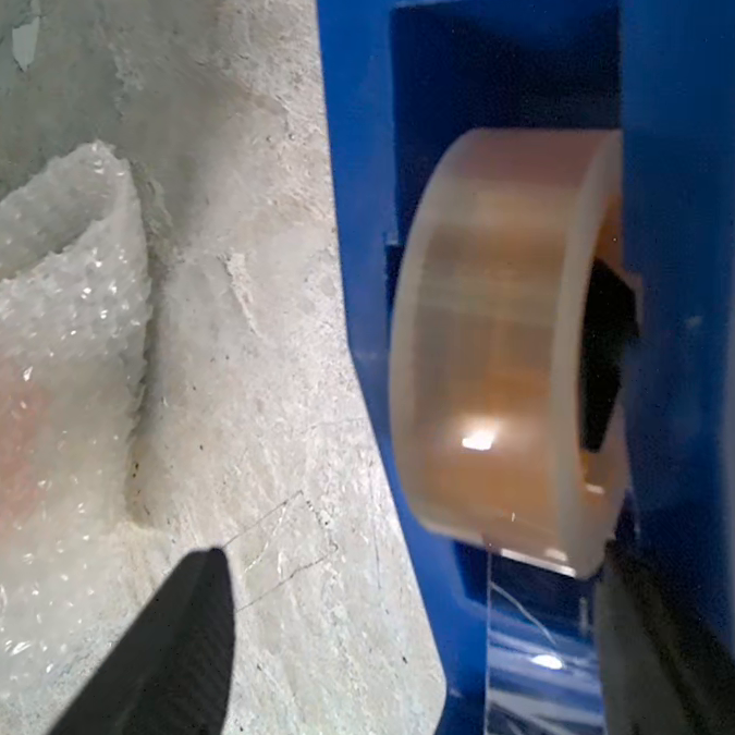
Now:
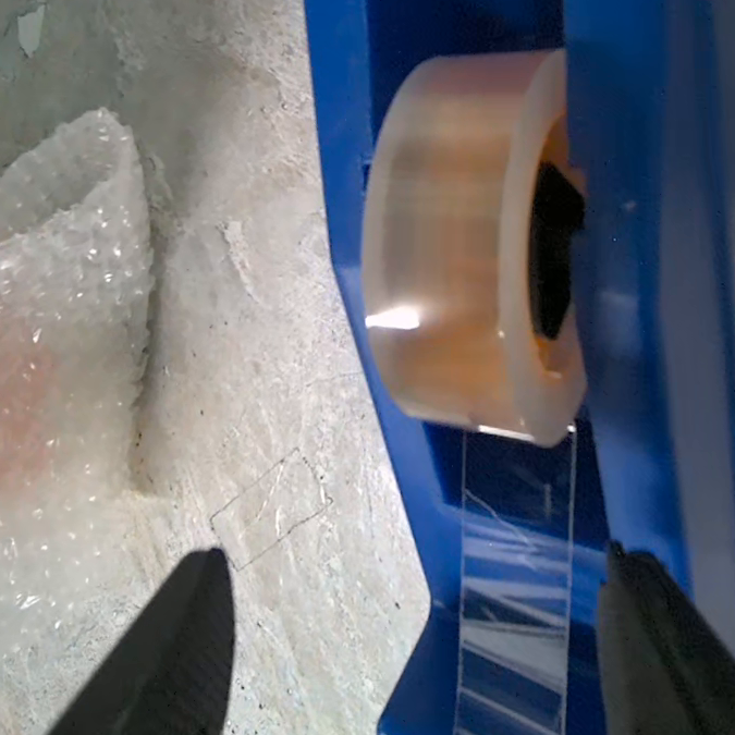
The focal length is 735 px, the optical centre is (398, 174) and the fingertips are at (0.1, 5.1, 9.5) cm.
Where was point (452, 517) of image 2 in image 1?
[475, 615]
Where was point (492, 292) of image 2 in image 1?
[537, 408]
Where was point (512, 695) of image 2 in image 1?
out of view
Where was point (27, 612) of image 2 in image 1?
[17, 658]
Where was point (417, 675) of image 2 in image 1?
out of view
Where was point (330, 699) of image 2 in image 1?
out of view
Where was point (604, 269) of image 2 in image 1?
[662, 382]
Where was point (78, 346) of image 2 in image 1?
[72, 381]
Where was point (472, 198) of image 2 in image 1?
[516, 300]
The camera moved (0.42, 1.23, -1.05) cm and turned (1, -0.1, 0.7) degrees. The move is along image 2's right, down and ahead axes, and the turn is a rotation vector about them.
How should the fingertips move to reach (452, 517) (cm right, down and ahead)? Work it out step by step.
In image 1: (475, 615)
Lens distortion: small
Without the rotation = (475, 615) rotated by (-1, 0.1, -0.7) degrees = (483, 632)
Shift in y = 632 - 517 = 115 px
Pixels from centre = 632 - 174 = 458 px
Depth = (focal length × move down - pixels from centre × move ahead) / shift = (735 × 1.23 - 458 × (-1.05)) / 115 = (904.05 - (-480.9)) / 115 = 1384.95 / 115 = 12.0 cm
Right of the camera ≈ 0.9 cm
Down from the camera ≈ 5.2 cm
Offset = (right, down, depth) - fingertips = (0.9, 5.2, 12.0) - (0.1, 5.1, 9.5) = (0.8, 0.1, 2.5) cm
If I closed now, would that point be between the fingertips? no
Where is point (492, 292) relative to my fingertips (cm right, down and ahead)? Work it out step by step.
In image 1: (537, 408)
Lens distortion: small
Without the rotation = (537, 408) rotated by (-1, 0.1, -0.7) degrees = (542, 421)
Shift in y = 421 - 292 = 129 px
Pixels from centre = 421 - 174 = 247 px
Depth = (focal length × move down - pixels from centre × move ahead) / shift = (735 × 1.23 - 247 × (-1.05)) / 129 = (904.05 - (-259.35)) / 129 = 1163.4 / 129 = 9.0 cm
Right of the camera ≈ 1.2 cm
Down from the camera ≈ 1.3 cm
Offset = (right, down, depth) - fingertips = (1.2, 1.3, 9.0) - (0.1, 5.1, 9.5) = (1.1, -3.8, -0.5) cm
If I closed now, would that point be between the fingertips? no
